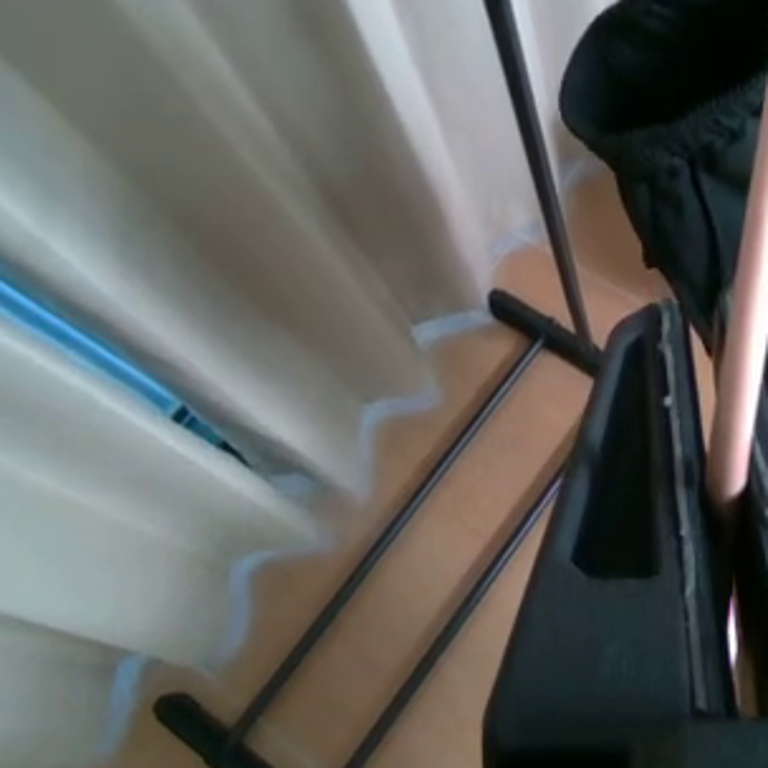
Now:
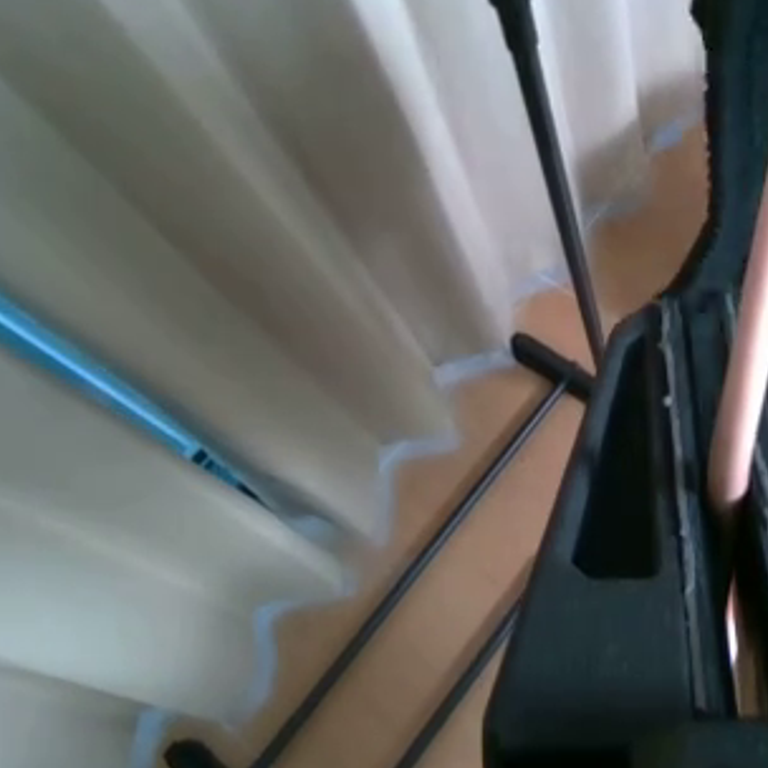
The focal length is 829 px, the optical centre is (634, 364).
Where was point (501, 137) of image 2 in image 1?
[475, 91]
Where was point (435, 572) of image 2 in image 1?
[418, 526]
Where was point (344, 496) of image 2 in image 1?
[326, 452]
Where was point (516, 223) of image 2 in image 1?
[492, 179]
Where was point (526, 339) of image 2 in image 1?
[503, 295]
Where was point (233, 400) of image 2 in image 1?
[213, 356]
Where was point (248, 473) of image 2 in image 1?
[231, 431]
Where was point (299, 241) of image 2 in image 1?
[275, 195]
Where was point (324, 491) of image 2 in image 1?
[306, 447]
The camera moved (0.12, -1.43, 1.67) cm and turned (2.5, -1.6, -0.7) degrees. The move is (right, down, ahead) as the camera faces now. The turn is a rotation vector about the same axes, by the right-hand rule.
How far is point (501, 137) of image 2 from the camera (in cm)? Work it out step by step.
In image 1: (475, 91)
Lens distortion: small
Corrected for the turn = (475, 91) rotated by (-2.5, 1.6, 0.7) degrees = (504, 130)
Parallax in y = 130 - 137 = -7 px, too small to triangulate
Depth ≈ 104.6 cm
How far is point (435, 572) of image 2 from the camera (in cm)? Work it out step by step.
In image 1: (418, 526)
Lens distortion: small
Corrected for the turn = (418, 526) rotated by (-2.5, 1.6, 0.7) degrees = (438, 560)
Parallax in y = 560 - 572 = -12 px
Pixels from centre = 560 - 364 = 196 px
Depth = (focal length × move down - pixels from centre × move ahead) / parallax = (829 × (-1.43) - 196 × 1.67) / (-12) = (-1185.47 - 327.32) / (-12) = -1512.79 / (-12) = 126.1 cm
